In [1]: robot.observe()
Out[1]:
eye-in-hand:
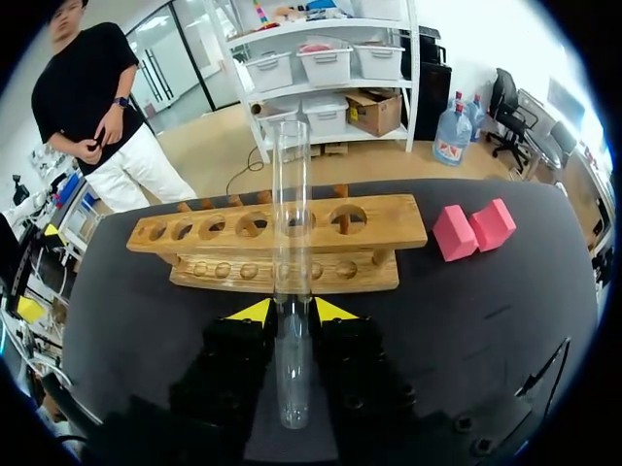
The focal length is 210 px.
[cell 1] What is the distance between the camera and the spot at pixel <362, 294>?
6.6 inches

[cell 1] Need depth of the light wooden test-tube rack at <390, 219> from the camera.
4.3 inches

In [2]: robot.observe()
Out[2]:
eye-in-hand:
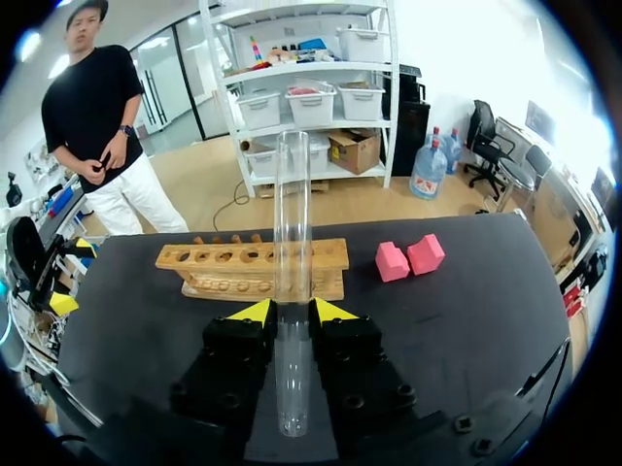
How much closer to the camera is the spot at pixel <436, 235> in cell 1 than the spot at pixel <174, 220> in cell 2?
33.9 inches

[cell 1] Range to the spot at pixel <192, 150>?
83.2 inches

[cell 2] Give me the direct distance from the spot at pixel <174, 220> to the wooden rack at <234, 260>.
41.4 inches

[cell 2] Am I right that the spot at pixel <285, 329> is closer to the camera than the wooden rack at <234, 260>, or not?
yes

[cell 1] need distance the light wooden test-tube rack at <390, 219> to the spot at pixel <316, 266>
3.5 inches

